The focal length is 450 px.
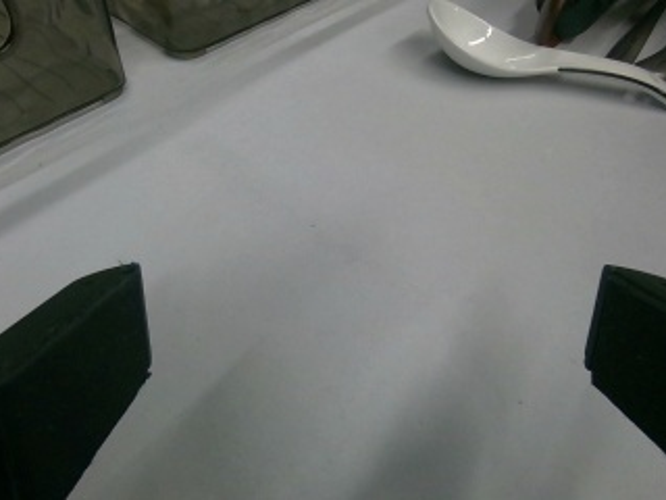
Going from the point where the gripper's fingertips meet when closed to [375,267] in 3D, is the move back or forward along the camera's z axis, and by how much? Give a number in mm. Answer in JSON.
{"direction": "forward", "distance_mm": 33}

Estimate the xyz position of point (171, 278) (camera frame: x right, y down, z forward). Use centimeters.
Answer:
(-4.8, 0.8, 13.5)

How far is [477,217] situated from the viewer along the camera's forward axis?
16.6 cm

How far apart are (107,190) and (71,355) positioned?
99mm

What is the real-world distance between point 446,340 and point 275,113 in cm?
11.3

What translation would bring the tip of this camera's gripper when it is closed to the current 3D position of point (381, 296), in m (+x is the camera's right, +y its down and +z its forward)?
(0.007, 0.007, 0.027)

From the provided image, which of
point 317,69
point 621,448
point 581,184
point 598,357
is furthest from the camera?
point 317,69

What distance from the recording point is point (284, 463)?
0.11 m

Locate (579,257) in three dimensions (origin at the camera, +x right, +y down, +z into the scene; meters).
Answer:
(0.087, 0.003, 0.161)

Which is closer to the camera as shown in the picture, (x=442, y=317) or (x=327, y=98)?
(x=442, y=317)

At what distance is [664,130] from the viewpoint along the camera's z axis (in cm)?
21.6

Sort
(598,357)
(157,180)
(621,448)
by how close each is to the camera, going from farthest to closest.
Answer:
(157,180) → (621,448) → (598,357)

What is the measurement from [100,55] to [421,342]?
0.15 m

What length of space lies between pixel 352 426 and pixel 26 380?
0.08m

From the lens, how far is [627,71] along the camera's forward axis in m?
0.22

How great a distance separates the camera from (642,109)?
0.734ft

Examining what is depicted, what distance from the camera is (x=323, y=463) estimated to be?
11.0 cm

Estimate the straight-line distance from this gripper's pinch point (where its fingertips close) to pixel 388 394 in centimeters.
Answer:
3.4

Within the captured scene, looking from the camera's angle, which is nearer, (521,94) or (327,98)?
(327,98)

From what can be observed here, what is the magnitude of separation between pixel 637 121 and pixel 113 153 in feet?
0.77

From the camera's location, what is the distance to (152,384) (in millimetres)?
116

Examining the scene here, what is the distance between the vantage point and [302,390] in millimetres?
120

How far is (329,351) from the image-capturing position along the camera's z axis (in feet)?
0.42

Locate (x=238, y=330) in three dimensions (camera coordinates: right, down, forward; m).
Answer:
(-0.027, 0.023, 0.128)

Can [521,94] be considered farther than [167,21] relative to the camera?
Yes

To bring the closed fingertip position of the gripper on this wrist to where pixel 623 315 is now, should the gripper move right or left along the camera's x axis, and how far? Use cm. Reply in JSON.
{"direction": "right", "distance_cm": 3.9}

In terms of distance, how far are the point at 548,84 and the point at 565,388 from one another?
16.1 cm
